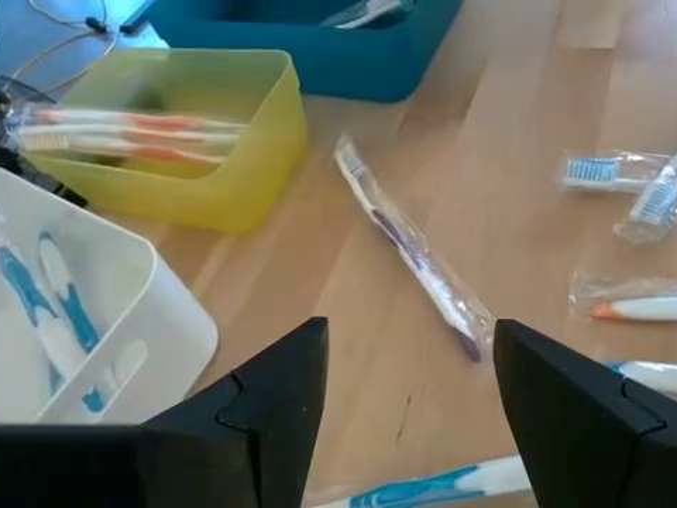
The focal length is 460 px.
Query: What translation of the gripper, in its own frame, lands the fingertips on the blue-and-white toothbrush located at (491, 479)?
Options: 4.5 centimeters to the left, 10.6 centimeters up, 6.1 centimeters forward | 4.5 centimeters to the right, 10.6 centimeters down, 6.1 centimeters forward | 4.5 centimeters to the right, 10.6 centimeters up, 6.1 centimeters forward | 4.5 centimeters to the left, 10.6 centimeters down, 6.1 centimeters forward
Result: 4.5 centimeters to the right, 10.6 centimeters down, 6.1 centimeters forward
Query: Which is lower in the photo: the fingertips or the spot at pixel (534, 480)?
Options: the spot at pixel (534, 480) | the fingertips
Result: the spot at pixel (534, 480)
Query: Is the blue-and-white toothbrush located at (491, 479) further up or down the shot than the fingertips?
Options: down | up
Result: down
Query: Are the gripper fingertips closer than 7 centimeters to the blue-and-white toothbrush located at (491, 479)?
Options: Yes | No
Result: No
